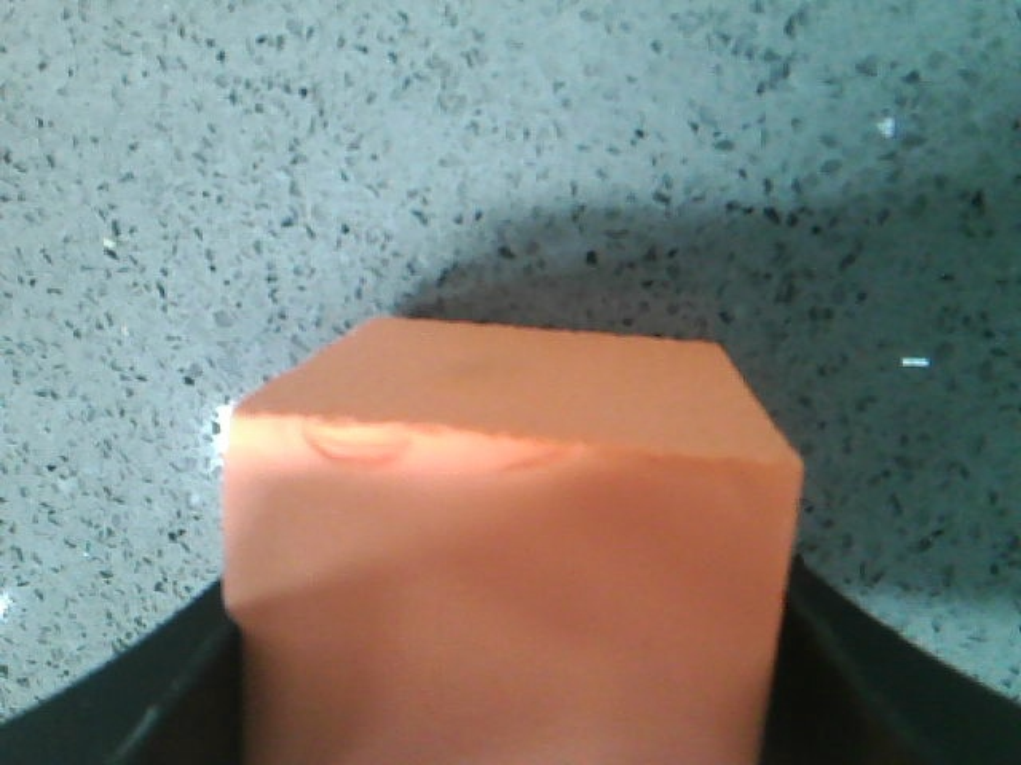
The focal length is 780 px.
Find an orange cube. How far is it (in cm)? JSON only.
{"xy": [508, 550], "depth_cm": 8.1}
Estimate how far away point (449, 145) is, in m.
0.14
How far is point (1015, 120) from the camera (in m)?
0.12
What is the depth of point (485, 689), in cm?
8.4
